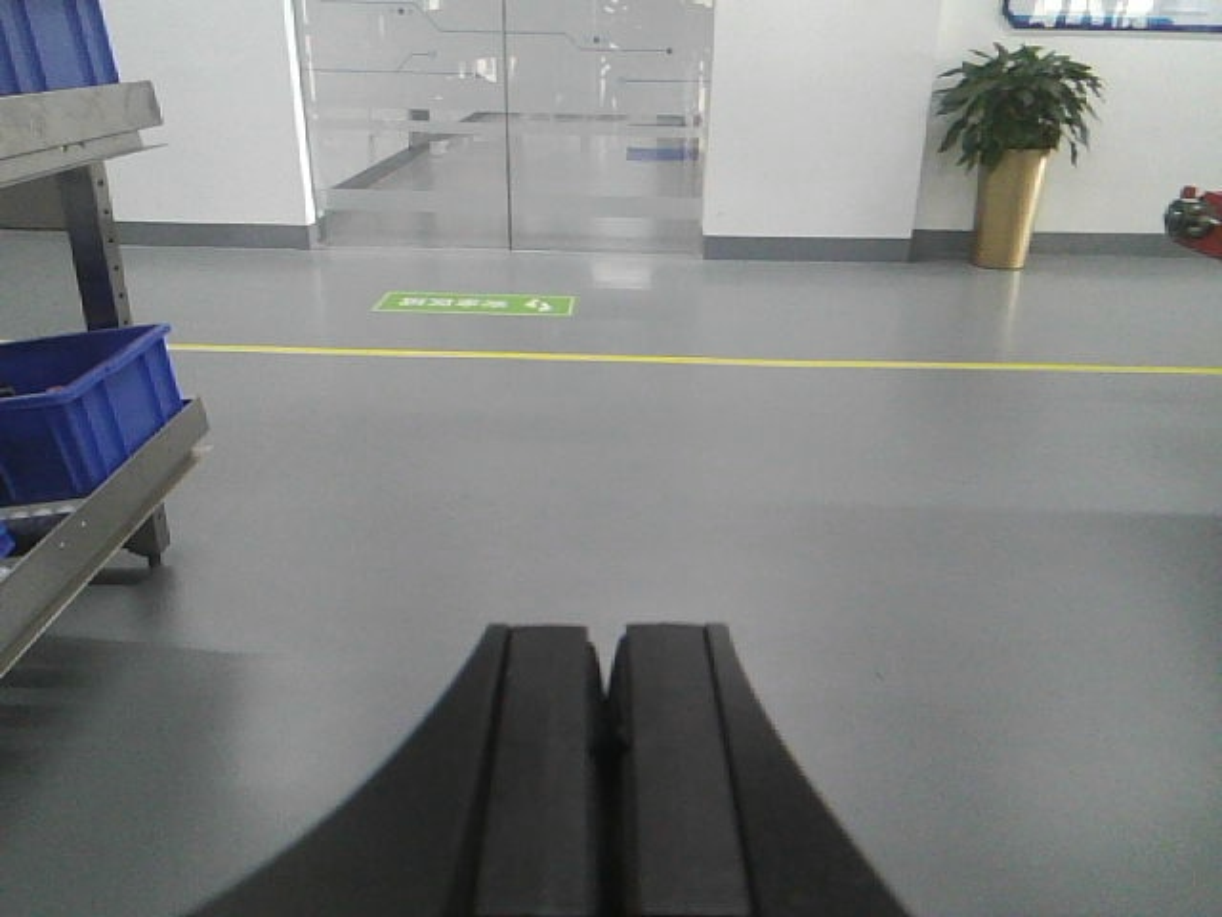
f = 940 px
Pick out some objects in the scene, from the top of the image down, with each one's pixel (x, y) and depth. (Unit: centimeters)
green potted plant: [1009, 109]; 384.3 cm
metal shelf rack: [69, 136]; 137.5 cm
blue plastic bin: [81, 404]; 138.2 cm

